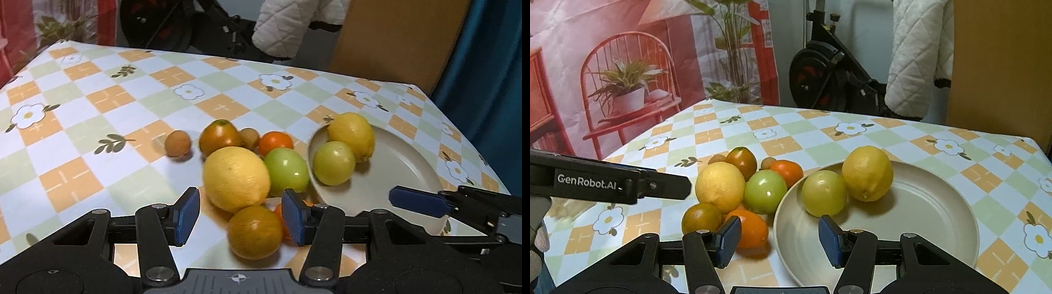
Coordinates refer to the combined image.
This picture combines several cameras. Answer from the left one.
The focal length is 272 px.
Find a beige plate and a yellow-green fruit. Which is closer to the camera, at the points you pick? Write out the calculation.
Beige plate: at (401, 171), depth ≈ 31.0 cm
Yellow-green fruit: at (334, 162), depth ≈ 26.5 cm
Comparison: 26.5 < 31.0
Answer: yellow-green fruit
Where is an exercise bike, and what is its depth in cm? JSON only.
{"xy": [173, 5], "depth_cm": 108.9}
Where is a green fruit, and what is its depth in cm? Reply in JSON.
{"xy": [287, 173], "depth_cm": 24.3}
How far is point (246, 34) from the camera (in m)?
1.019
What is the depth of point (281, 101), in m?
0.407
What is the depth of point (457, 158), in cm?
37.1
